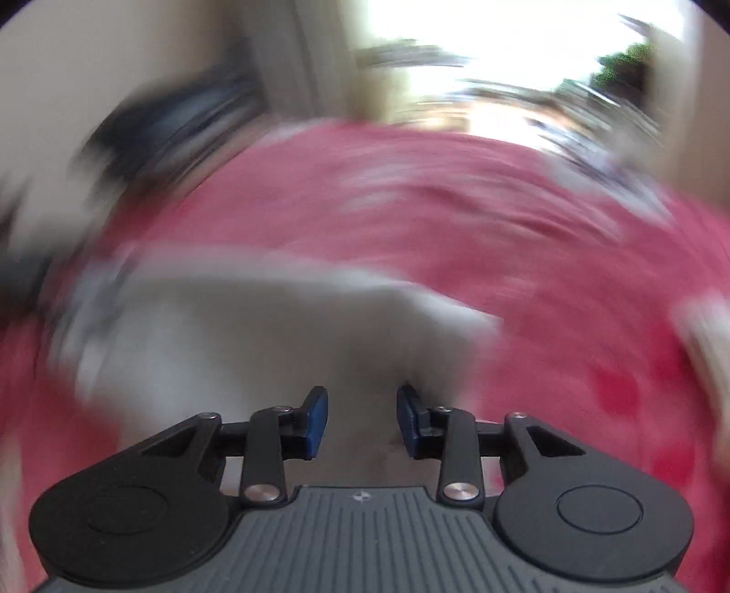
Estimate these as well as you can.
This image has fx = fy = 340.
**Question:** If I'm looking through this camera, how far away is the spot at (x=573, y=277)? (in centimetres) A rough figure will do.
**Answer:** It's roughly 25 centimetres from the lens.

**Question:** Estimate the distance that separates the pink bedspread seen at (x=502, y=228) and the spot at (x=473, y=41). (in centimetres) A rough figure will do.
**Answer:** Close to 275 centimetres.

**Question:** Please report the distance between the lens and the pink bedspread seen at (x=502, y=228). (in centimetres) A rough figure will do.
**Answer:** Around 30 centimetres.

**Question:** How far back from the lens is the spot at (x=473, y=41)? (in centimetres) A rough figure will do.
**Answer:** 196 centimetres or so.

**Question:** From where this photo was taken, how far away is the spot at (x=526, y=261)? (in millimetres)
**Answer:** I'd estimate 272 millimetres.

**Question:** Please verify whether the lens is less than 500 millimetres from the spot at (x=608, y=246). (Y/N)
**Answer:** Y

